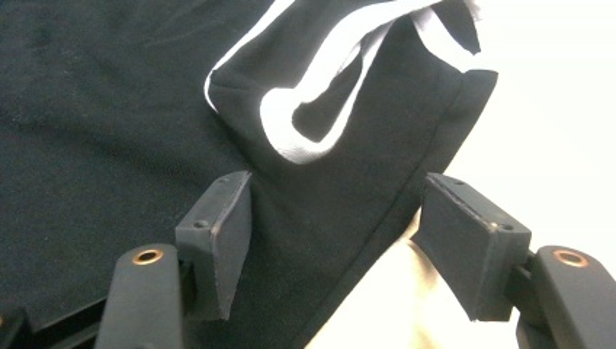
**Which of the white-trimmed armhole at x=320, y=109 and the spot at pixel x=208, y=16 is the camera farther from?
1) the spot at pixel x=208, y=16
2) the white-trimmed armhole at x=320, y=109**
1

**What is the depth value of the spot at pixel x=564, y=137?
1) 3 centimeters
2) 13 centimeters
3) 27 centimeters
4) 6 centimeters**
2

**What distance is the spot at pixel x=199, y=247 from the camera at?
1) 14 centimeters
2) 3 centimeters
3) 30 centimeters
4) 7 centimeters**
4

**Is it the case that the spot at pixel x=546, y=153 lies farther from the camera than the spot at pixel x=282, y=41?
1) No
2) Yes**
1

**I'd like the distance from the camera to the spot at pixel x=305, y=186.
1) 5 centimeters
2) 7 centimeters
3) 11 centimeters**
3

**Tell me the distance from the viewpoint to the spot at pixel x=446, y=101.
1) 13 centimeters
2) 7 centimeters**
1

